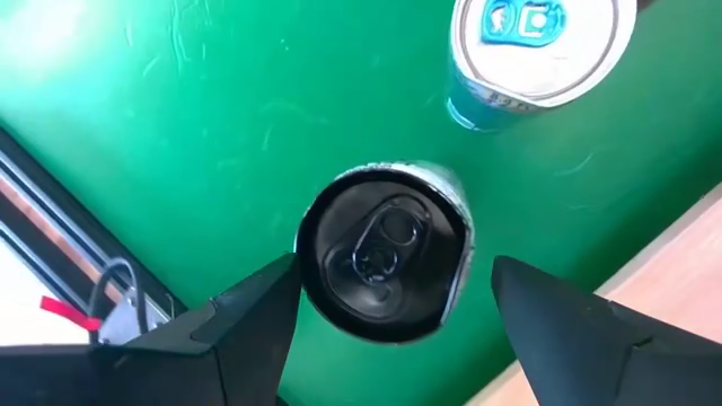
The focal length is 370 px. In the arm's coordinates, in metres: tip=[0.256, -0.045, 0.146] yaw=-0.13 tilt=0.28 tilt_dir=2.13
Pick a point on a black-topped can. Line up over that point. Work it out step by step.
Black-topped can: pixel (384, 268)
Spot straight below the gripper: (398, 270)
Gap right in the picture ≈ -0.004 m
Gap up in the picture ≈ 0.000 m
Picture right, in the arm's axes = (cos(yaw), sin(yaw)) = (cos(-0.13), sin(-0.13)) = (0.992, -0.130)
Picture up, in the arm's axes = (-sin(yaw), cos(yaw)) = (0.130, 0.992)
Move = gap right × picture right + gap up × picture up = -0.004 × (0.992, -0.130) + 0.000 × (0.130, 0.992) = (-0.004, 0.001) m
New position = tip + move = (0.256, -0.045) + (-0.004, 0.001) = (0.252, -0.044) m
Length of the move = √((-0.004)² + 0.001²) = 0.004 m
Lined up to begin with (within 0.02 m)? 0.004 < 0.02, so yes
